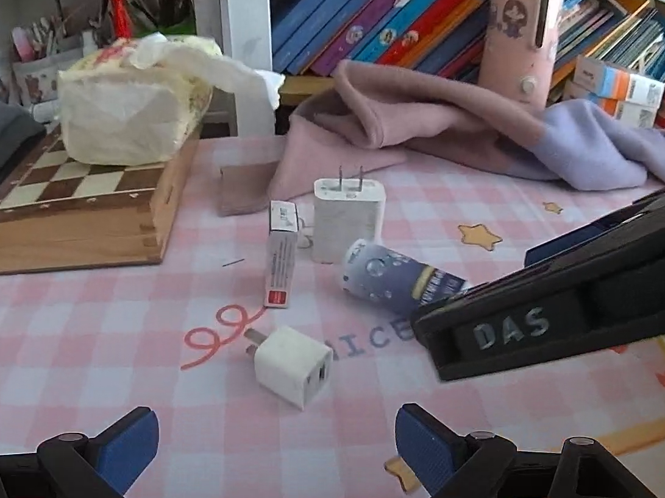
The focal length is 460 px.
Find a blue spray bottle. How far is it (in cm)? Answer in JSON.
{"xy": [401, 279], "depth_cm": 24.4}
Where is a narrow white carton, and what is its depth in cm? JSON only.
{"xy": [282, 254], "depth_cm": 24.4}
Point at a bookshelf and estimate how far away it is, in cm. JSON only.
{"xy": [431, 5], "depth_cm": 42.4}
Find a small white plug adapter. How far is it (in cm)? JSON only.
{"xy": [292, 365], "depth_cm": 20.7}
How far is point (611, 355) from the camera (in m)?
0.23
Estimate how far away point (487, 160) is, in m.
0.39
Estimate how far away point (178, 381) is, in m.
0.23
